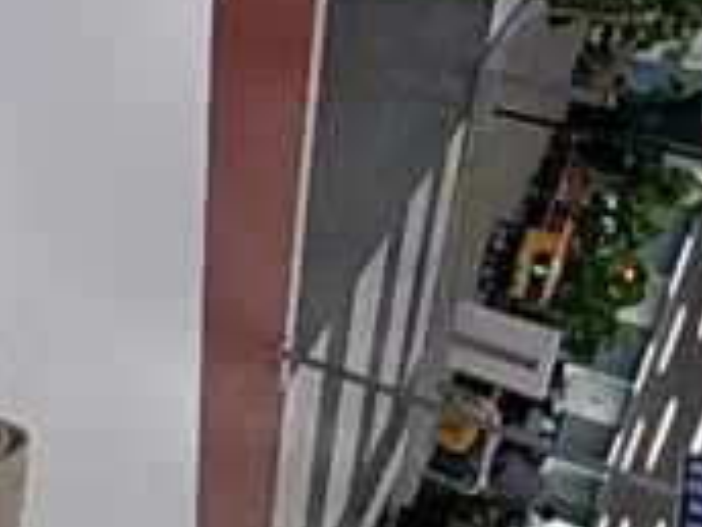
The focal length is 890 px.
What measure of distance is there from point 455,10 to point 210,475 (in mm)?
3056

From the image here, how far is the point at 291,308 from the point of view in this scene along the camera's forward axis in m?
3.678

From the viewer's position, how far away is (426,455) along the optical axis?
8778mm

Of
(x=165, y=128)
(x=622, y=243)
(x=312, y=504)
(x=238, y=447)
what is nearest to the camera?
(x=165, y=128)

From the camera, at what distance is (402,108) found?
178.06 inches

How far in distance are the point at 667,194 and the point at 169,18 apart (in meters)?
11.650

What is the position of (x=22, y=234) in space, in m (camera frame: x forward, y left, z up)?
(0.380, 0.148, 0.012)

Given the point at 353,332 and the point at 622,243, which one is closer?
the point at 353,332

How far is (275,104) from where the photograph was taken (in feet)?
9.796

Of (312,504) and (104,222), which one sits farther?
(312,504)

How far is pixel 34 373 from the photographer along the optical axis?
42.2 cm

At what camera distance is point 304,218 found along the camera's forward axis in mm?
3536

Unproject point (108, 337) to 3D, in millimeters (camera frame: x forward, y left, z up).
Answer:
(486, 137, -42)

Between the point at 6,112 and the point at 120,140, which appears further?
the point at 120,140

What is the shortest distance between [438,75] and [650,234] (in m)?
6.990

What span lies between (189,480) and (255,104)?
7.313 ft

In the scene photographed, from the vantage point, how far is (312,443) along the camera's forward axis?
472.8 centimetres

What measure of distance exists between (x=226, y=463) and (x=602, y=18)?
6437 mm

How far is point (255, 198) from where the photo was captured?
304.4 centimetres

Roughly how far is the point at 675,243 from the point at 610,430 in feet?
8.079

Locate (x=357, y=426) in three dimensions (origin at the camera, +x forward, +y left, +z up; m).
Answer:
(5.687, -0.007, -1.009)

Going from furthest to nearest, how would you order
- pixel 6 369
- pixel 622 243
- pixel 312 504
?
pixel 622 243, pixel 312 504, pixel 6 369

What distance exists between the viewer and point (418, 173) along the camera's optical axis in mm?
5329
